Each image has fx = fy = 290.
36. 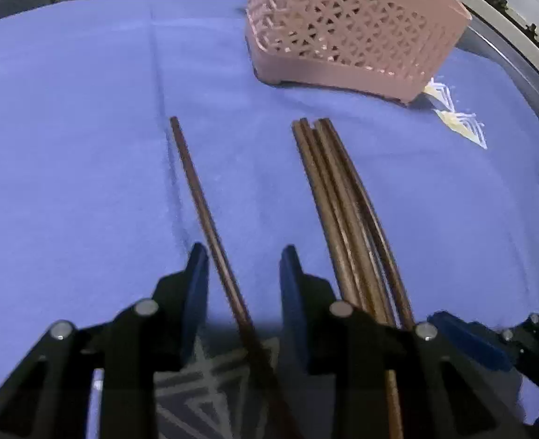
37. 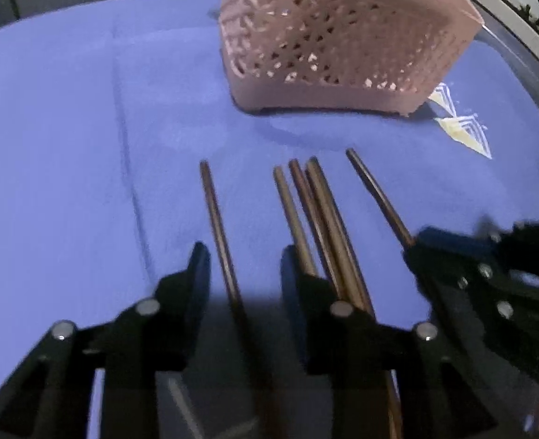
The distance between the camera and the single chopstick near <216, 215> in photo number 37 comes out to 5 in.
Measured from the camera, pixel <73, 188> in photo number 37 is 5 in away.
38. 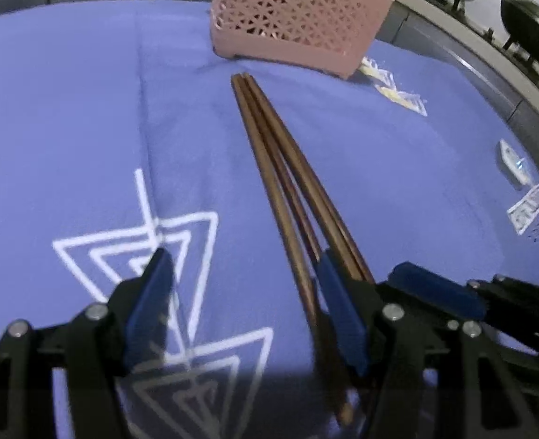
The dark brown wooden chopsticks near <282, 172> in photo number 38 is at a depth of 7 in.
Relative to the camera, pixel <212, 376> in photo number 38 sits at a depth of 4 in.
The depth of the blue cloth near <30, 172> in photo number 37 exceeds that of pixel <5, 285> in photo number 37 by 1 in.
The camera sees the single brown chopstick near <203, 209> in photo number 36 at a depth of 5 in.
